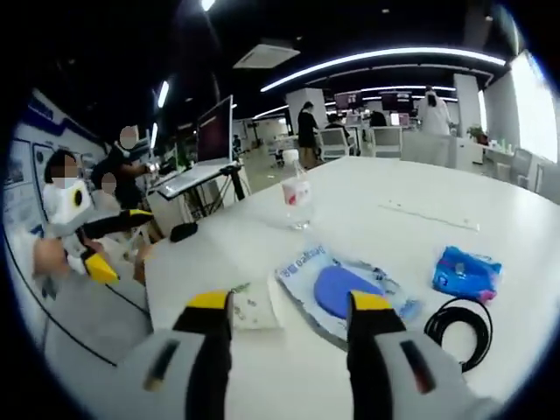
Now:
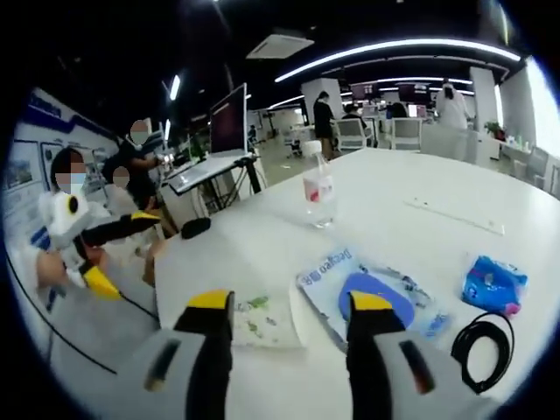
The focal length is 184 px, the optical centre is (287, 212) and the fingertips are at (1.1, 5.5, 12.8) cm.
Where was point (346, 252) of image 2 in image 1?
[321, 248]
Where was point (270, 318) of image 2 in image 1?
[251, 300]
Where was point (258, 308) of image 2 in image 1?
[241, 292]
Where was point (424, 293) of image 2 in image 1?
[394, 282]
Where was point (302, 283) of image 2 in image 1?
[280, 275]
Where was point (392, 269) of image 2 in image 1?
[363, 262]
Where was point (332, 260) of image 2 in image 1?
[307, 255]
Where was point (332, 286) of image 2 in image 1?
[307, 278]
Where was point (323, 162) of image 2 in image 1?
[300, 168]
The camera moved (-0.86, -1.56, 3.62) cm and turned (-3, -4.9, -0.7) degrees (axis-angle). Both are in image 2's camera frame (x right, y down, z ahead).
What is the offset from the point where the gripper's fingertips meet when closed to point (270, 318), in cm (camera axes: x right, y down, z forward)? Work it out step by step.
Same point in image 1: (251, 300)
Lens distortion: too large to triangulate
Depth ~ 16.0 cm
Right of the camera ~ -1.7 cm
Down from the camera ~ 10.5 cm
Offset = (right, down, depth) - fingertips = (-1.7, 10.5, 16.0) - (1.1, 5.5, 12.8) = (-2.8, 5.0, 3.2) cm
Between the fingers? no
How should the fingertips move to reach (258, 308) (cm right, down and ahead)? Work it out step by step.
Same point in image 1: (241, 292)
Lens distortion: too large to triangulate
Depth ~ 17.2 cm
Right of the camera ~ -3.0 cm
Down from the camera ~ 10.1 cm
Offset = (right, down, depth) - fingertips = (-3.0, 10.1, 17.2) - (1.1, 5.5, 12.8) = (-4.1, 4.6, 4.4) cm
Between the fingers? no
